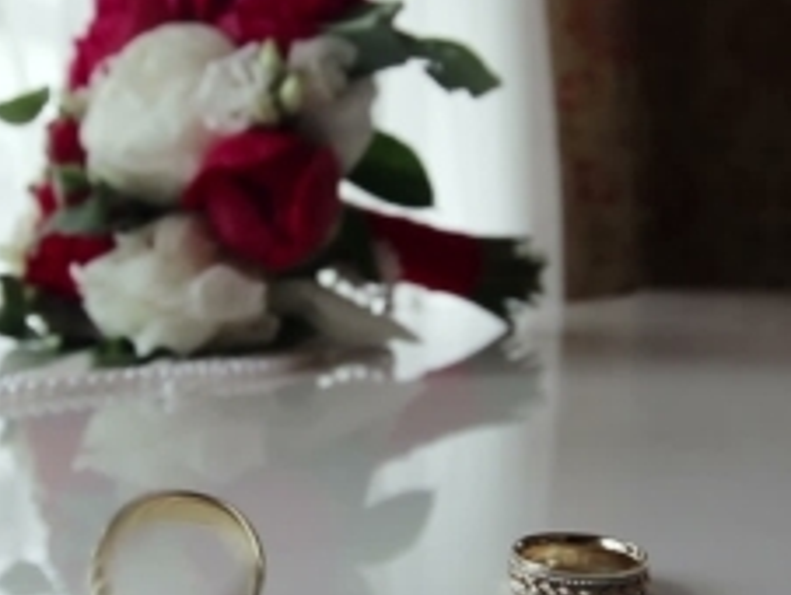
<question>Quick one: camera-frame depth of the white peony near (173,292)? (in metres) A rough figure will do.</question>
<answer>Approximately 0.63m.</answer>
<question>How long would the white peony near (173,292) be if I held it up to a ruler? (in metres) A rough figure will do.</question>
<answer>Approximately 0.09m.</answer>
